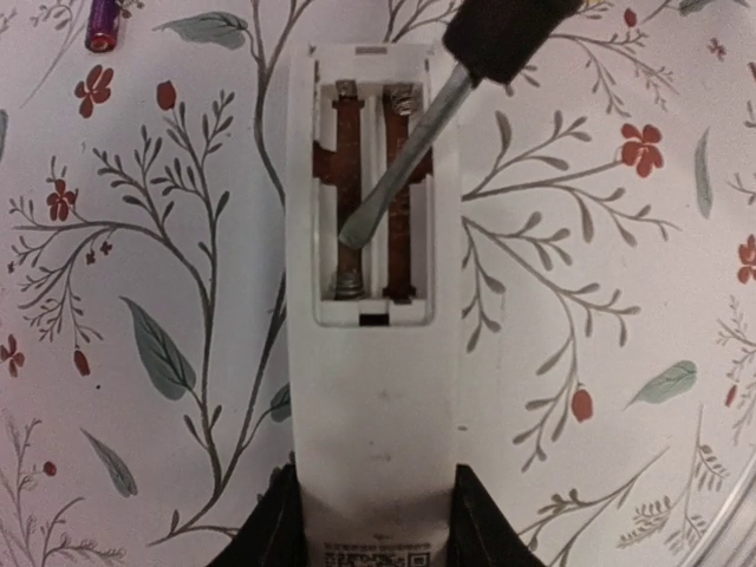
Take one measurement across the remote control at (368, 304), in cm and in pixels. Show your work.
True span ≈ 3.4 cm
Opposite edges: (287, 304), (460, 304)
Span in the image = 460 - 287 = 173 px
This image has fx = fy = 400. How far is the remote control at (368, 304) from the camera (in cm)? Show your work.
Distance = focal length · true span / span in the image = 400 · 3.4 / 173 = 7.9 cm
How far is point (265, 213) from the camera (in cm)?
9.7
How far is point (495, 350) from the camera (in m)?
0.100
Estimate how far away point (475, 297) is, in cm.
9.9
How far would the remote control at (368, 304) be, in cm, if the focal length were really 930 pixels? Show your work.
Distance = focal length · true span / span in the image = 930 · 3.4 / 173 = 18.3 cm
